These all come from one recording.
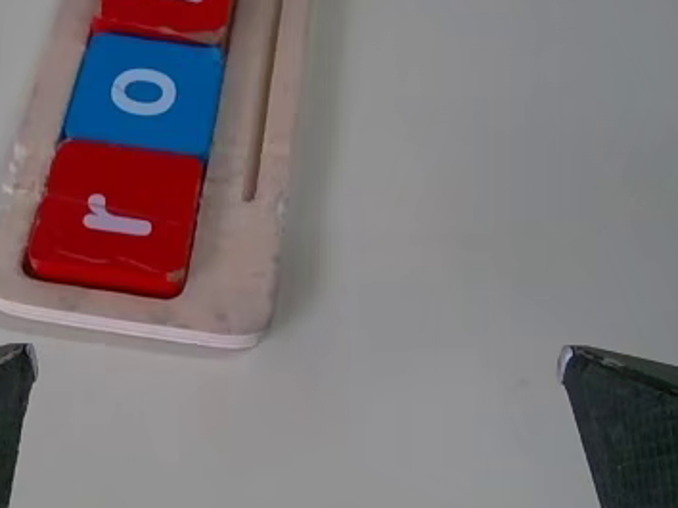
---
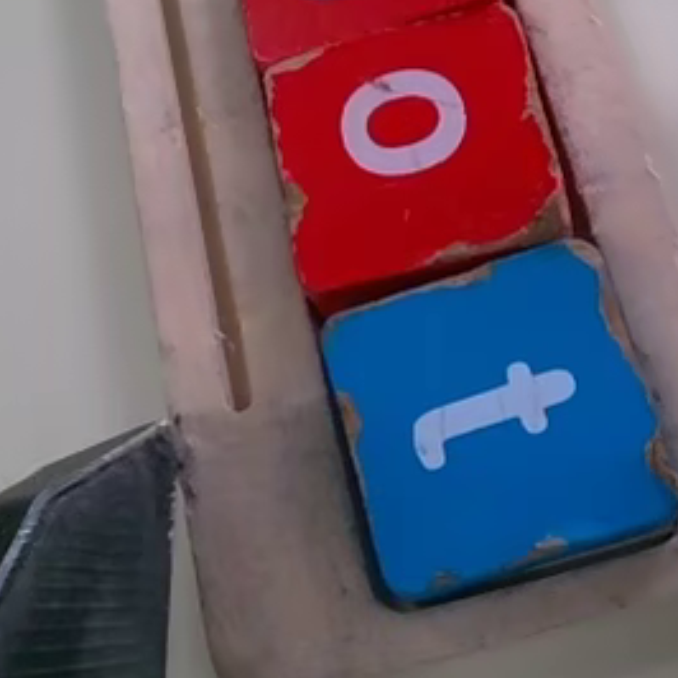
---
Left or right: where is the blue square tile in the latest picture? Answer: Right
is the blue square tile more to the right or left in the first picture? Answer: Left
